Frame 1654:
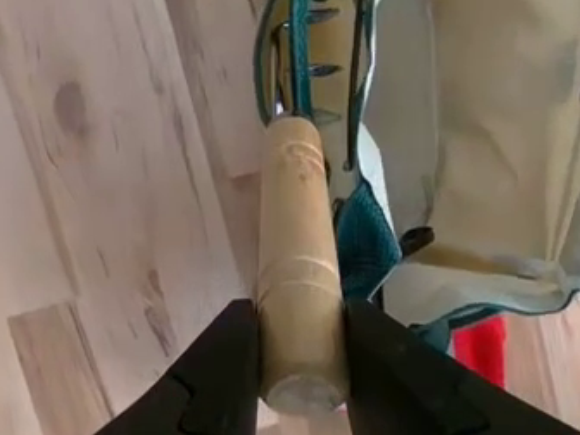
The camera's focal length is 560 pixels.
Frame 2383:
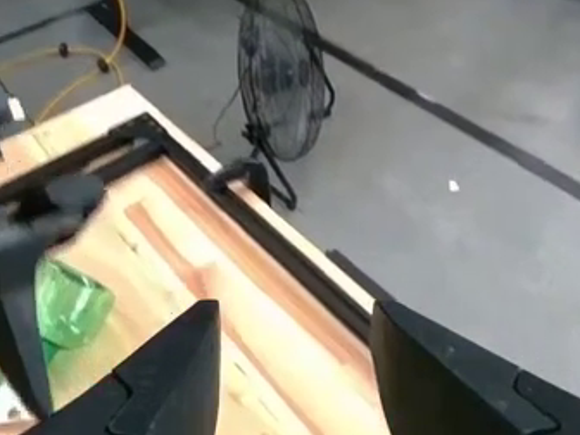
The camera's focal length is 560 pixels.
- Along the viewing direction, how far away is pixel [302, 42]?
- About 1864 mm
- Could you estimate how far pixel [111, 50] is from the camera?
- About 2613 mm
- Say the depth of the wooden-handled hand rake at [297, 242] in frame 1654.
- About 112 mm
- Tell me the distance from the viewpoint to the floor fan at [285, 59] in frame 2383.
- About 1813 mm
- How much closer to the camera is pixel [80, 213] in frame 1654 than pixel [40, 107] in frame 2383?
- 2013 mm
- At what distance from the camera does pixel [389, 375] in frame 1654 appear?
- About 75 mm
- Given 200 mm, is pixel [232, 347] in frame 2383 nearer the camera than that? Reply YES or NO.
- NO
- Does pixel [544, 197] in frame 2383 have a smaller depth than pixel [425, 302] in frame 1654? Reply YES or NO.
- NO
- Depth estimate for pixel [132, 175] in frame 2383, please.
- About 722 mm
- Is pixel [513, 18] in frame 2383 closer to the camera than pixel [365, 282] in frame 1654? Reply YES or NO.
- NO
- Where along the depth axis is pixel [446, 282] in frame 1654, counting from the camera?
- About 178 mm
